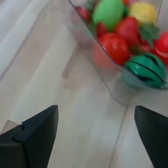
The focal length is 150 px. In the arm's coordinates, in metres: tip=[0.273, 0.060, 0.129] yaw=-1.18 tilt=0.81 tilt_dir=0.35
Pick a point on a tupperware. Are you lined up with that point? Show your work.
Tupperware: at (119, 94)
Where the gripper would land if lowered straight down: (87, 136)
Gap right in the image ≈ 0.055 m
Gap up in the image ≈ 0.067 m
Image right, in the arm's axes = (cos(yaw), sin(yaw)) = (cos(-1.18), sin(-1.18)) = (0.381, -0.925)
Image up, in the arm's axes = (-sin(yaw), cos(yaw)) = (0.925, 0.381)
Move = gap right × image right + gap up × image up = 0.055 × (0.381, -0.925) + 0.067 × (0.925, 0.381) = (0.083, -0.025) m
Target = tip + move = (0.273, 0.060) + (0.083, -0.025) = (0.356, 0.035) m
Length of the move = √(0.083² + (-0.025)²) = 0.087 m
Lined up (within 0.02 m)? 0.087 ≥ 0.02, so no
